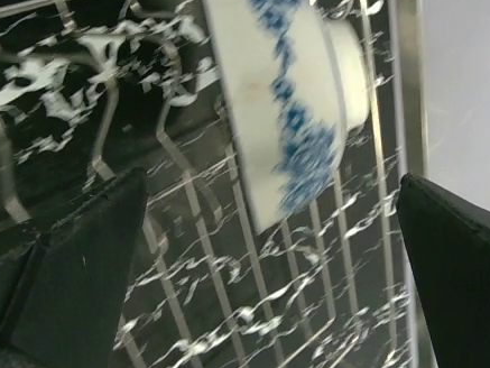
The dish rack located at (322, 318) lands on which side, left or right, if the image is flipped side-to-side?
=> left
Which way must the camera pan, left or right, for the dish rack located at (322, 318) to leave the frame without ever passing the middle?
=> left
